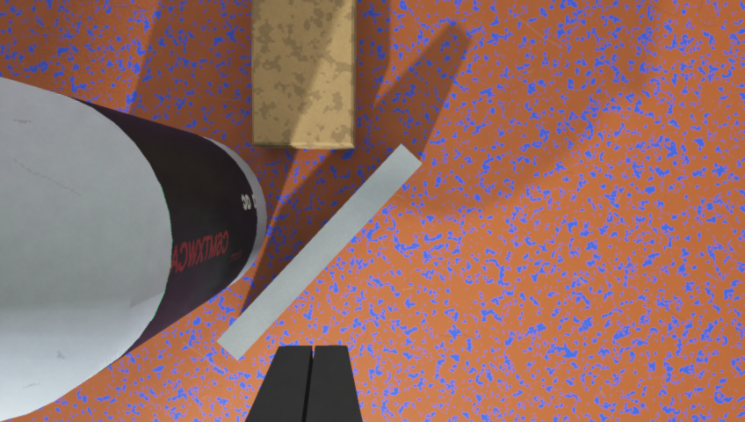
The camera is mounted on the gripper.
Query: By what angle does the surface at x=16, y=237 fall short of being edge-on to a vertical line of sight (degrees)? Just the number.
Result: 29
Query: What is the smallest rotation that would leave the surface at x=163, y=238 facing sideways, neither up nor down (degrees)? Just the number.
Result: 0
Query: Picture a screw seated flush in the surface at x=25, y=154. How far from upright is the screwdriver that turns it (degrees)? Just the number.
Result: 60
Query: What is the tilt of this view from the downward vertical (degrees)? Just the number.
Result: 3
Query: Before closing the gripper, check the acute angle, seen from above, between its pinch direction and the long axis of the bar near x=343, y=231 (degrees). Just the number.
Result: 47
